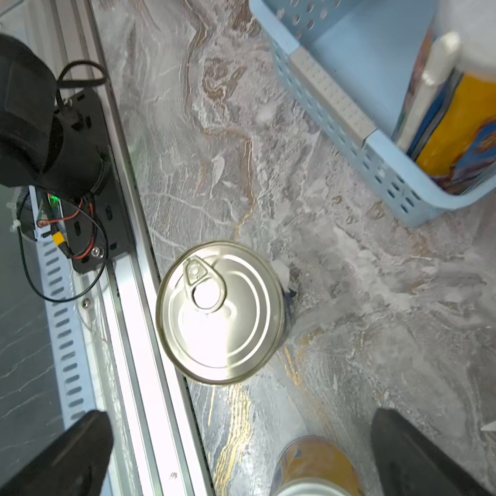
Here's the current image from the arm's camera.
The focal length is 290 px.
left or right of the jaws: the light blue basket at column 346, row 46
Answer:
right
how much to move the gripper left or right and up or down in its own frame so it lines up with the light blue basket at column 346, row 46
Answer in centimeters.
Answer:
right by 9.7, up by 13.3
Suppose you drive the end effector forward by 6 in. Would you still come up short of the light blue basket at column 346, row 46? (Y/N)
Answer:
Y.
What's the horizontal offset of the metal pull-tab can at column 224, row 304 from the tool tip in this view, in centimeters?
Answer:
left by 1.2
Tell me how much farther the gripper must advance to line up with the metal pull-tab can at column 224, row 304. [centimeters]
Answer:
7.1
